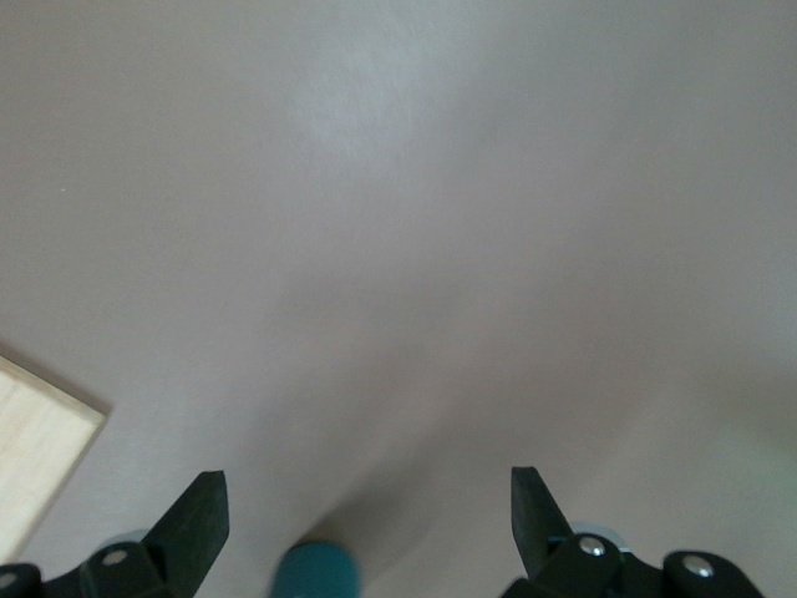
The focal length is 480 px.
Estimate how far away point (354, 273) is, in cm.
37.2
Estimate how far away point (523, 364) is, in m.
0.399
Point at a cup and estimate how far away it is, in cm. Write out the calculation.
Position in the image: (314, 572)
Edge pixels: (277, 569), (358, 569)
Apparent span = 358 - 277 = 81 px
Actual span ≈ 6.6 cm
Depth = focal length · actual span / apparent span = 480 · 6.6 / 81 = 39.1 cm
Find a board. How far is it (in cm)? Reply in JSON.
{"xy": [31, 462], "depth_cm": 36.8}
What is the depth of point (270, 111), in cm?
34.6
